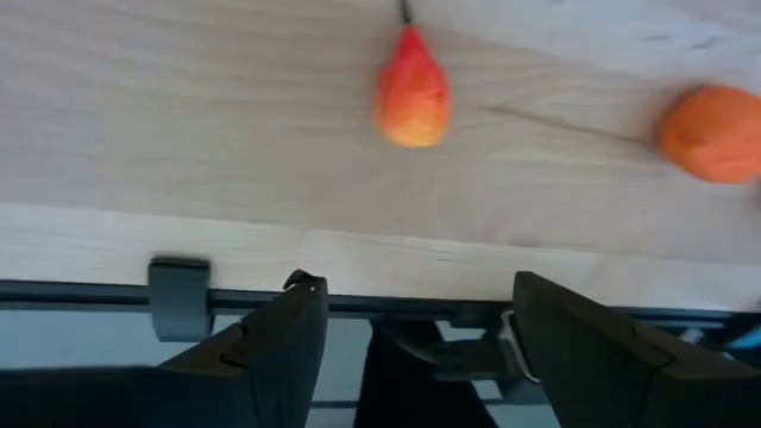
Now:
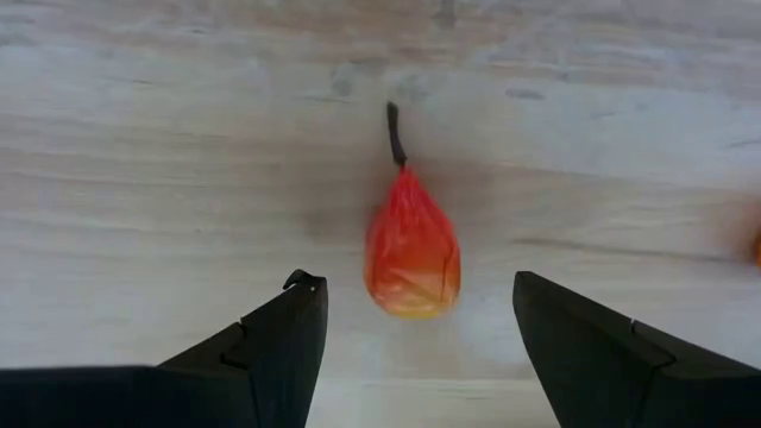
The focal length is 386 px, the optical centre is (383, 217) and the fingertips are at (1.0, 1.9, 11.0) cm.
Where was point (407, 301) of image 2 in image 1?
[408, 130]
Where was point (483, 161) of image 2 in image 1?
[468, 32]
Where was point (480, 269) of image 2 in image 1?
[460, 132]
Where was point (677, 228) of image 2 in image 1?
[606, 109]
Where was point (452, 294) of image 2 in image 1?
[442, 132]
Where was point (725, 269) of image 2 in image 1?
[638, 149]
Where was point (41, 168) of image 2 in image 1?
out of view
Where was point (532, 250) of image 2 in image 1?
[499, 118]
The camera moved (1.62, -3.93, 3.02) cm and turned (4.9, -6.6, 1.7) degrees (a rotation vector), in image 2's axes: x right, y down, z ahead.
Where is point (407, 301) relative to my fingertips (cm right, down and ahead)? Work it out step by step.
Match in image 1: (408, 130)
Lens distortion: small
With the camera's turn undone = (408, 130) rotated by (-4.9, 6.6, -1.7) degrees = (450, 162)
Shift in y = 162 − 301 = -139 px
Pixels from centre = 162 − 217 = -55 px
Depth = (focal length × move down − pixels from centre × move ahead) ÷ shift = (386 × (-3.93) − (-55) × 3.02) ÷ (-139) = (-1516.98 − (-166.1)) ÷ (-139) = -1350.88 ÷ (-139) = 9.7 cm
Right of the camera = (x − centre x) × depth ÷ focal length = (407 − 383) × 9.7 ÷ 386 = 0.6 cm
Down from the camera = (y − centre y) × depth ÷ focal length = (301 − 217) × 9.7 ÷ 386 = 2.1 cm
From the fingertips = (right, down, depth) − fingertips = (0.6, 2.1, 9.7) − (1.0, 1.9, 11.0) = (-0.4, 0.2, -1.3) cm
Between the fingers? yes
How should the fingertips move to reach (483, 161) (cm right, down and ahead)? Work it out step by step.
Match in image 1: (468, 32)
Lens distortion: small
With the camera's turn undone = (468, 32) rotated by (-4.9, 6.6, -1.7) degrees = (507, 63)
Shift in y = 63 − 161 = -98 px
Pixels from centre = 63 − 217 = -154 px
Depth = (focal length × move down − pixels from centre × move ahead) ÷ shift = (386 × (-3.93) − (-154) × 3.02) ÷ (-98) = (-1516.98 − (-465.08)) ÷ (-98) = -1051.9 ÷ (-98) = 10.7 cm
Right of the camera = (x − centre x) × depth ÷ focal length = (483 − 383) × 10.7 ÷ 386 = 2.8 cm
Down from the camera = (y − centre y) × depth ÷ focal length = (161 − 217) × 10.7 ÷ 386 = -1.6 cm
From the fingertips = (right, down, depth) − fingertips = (2.8, -1.6, 10.7) − (1.0, 1.9, 11.0) = (1.8, -3.5, -0.3) cm
Between the fingers? no
